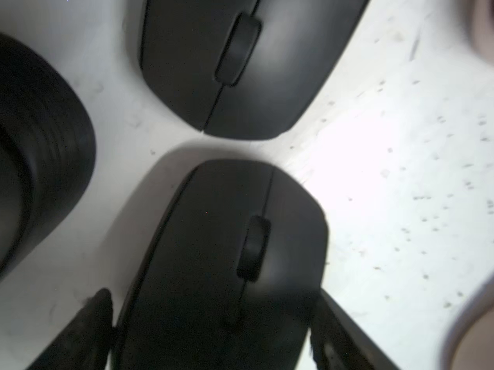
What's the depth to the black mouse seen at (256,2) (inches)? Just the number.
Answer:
2.6
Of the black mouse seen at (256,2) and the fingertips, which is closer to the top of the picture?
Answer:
the black mouse seen at (256,2)
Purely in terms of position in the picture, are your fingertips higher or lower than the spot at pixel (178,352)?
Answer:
higher
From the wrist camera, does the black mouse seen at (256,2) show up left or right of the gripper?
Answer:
right
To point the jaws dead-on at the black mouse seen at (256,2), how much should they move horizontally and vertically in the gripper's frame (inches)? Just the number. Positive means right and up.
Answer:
(0.5, 3.5)
